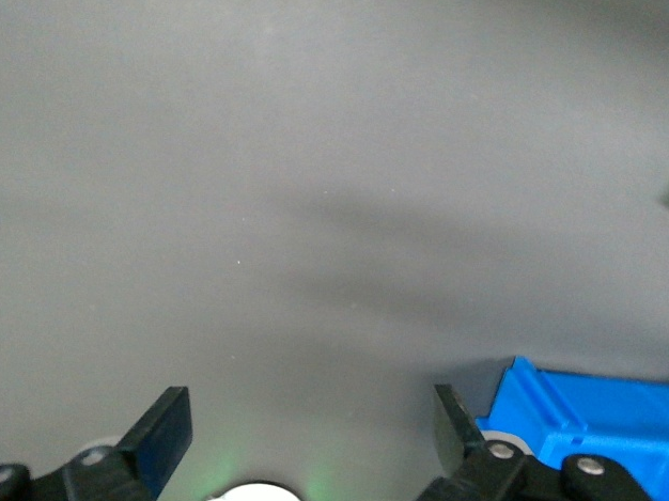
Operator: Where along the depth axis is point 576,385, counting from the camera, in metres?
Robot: approximately 0.563 metres
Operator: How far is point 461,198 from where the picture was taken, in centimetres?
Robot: approximately 50.0 centimetres
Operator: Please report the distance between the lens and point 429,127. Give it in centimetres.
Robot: approximately 47.0 centimetres
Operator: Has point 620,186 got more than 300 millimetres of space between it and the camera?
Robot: yes
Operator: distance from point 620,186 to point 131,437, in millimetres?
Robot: approximately 570 millimetres
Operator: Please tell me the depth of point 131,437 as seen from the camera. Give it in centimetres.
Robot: approximately 11.7 centimetres
